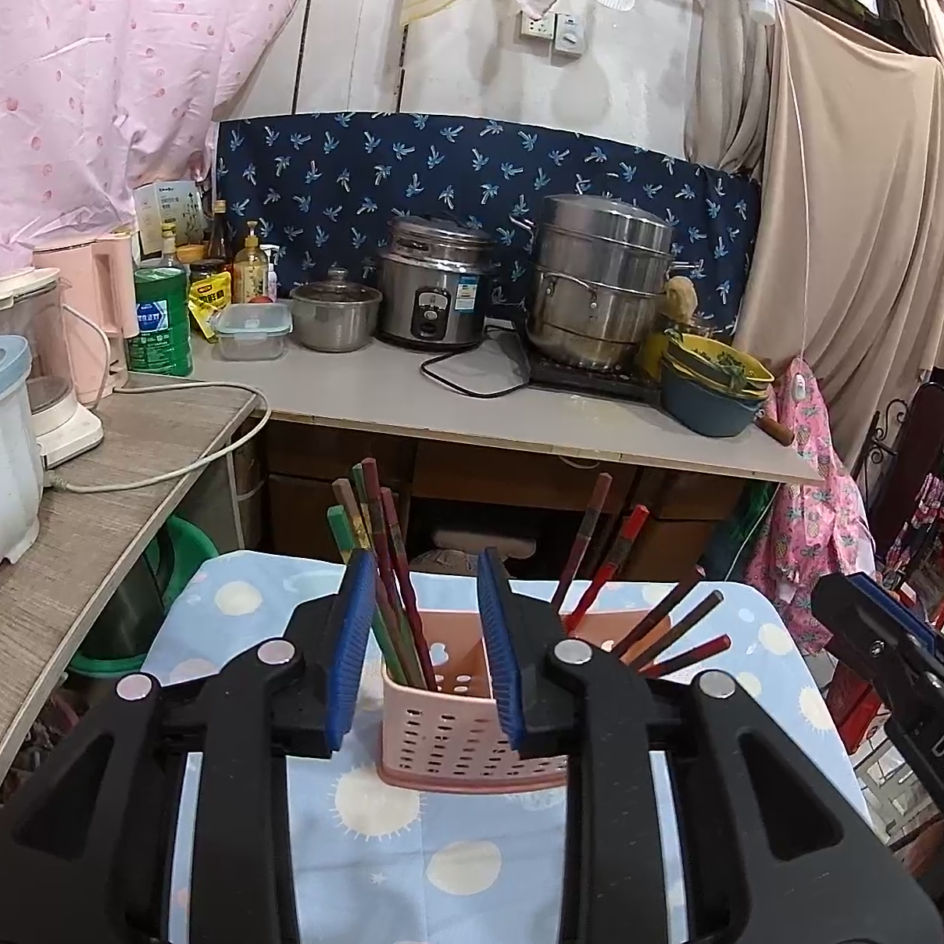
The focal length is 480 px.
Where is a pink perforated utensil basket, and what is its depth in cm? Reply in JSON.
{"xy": [442, 741], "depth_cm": 24.9}
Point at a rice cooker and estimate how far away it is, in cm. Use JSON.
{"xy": [433, 265], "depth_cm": 89.8}
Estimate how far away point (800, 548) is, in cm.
78.5
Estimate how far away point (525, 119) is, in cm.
105.2
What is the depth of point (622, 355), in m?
0.887
